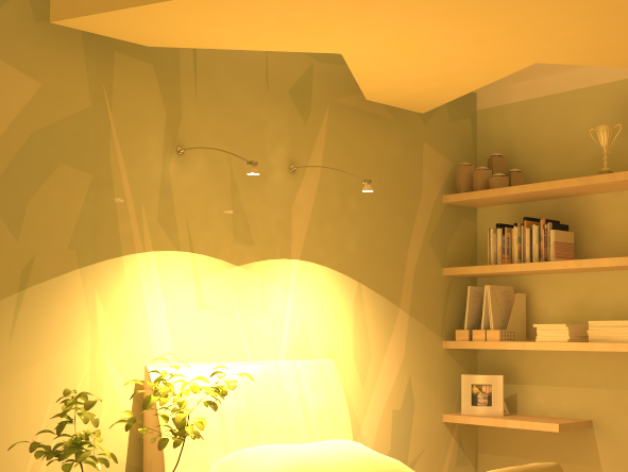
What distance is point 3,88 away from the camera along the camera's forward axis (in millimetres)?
3591

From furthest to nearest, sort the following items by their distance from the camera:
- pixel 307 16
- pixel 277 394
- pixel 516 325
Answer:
pixel 516 325 → pixel 277 394 → pixel 307 16

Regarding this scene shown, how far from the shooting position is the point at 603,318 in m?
4.70

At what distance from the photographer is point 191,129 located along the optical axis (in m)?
4.12

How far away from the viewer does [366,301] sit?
4.74 meters

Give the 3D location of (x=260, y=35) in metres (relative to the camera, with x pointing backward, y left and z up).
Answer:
(-3.67, 0.20, 0.76)

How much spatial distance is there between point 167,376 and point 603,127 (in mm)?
2413

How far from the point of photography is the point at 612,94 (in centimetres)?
476

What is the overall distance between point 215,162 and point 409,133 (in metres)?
1.29

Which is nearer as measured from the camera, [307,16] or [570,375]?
[307,16]

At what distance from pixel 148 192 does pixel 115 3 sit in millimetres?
831

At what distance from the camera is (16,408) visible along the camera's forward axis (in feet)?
11.5

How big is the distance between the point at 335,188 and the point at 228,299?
845 mm

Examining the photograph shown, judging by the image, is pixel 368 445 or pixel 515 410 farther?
pixel 515 410

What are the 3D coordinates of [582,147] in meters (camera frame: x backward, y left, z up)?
(-4.87, -1.40, 0.46)

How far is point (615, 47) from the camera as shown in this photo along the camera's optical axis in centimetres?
372

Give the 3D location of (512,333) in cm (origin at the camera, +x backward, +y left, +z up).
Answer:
(-492, -105, -51)

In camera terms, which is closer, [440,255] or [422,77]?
[422,77]

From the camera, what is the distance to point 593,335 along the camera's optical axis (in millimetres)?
4470

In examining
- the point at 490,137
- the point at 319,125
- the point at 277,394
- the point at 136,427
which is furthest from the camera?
the point at 490,137

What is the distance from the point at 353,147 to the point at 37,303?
1826 millimetres

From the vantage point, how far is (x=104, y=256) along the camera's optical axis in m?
3.80

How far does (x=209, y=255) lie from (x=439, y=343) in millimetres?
1559
